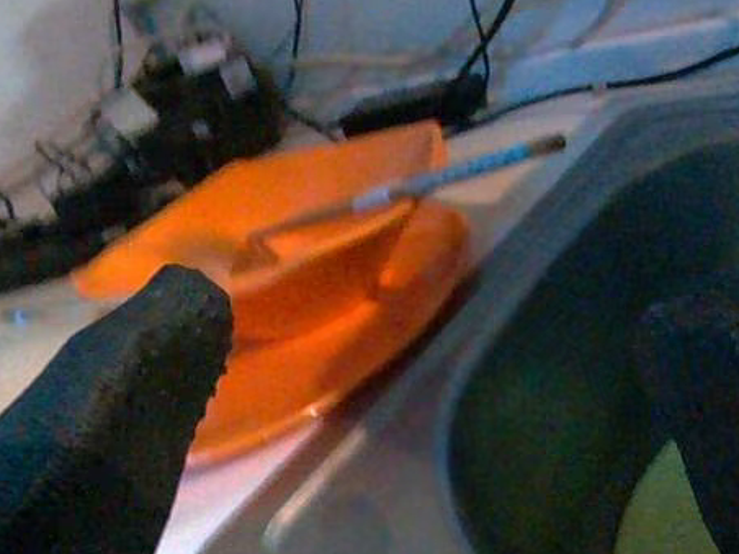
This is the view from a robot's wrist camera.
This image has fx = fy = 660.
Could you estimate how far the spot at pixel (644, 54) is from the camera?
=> 0.475 m.
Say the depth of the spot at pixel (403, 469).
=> 0.231 m.
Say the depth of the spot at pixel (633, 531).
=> 0.343 m.
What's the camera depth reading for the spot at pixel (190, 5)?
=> 0.761 m.
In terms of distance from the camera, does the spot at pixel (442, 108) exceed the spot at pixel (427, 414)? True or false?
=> True.
